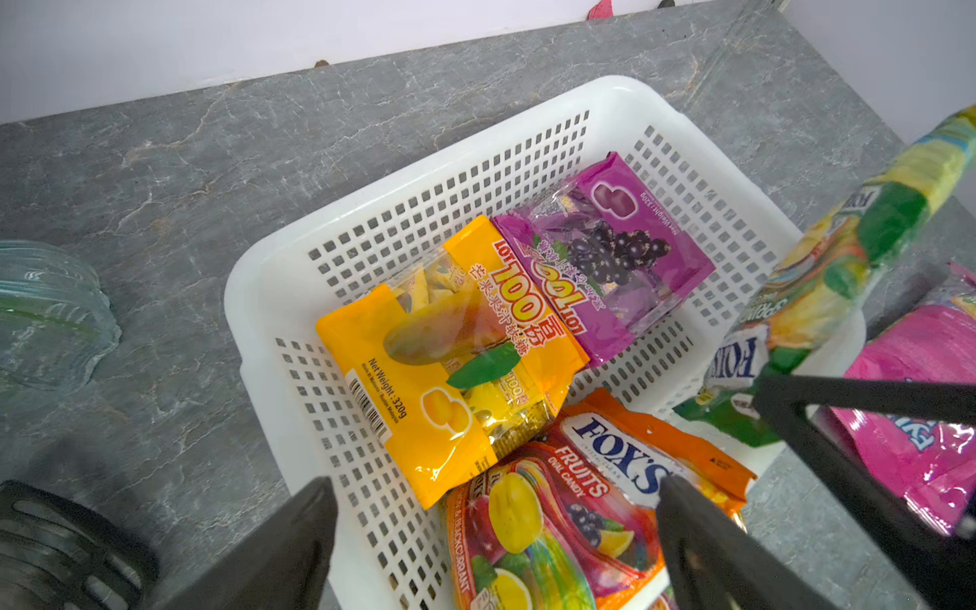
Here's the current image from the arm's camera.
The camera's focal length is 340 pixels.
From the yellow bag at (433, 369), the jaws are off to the right as seen in the photo.
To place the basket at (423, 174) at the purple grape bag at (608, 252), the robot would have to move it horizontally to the right in the image.
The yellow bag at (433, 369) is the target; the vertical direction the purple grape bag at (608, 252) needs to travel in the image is down.
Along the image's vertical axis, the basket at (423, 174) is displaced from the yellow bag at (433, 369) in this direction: up.
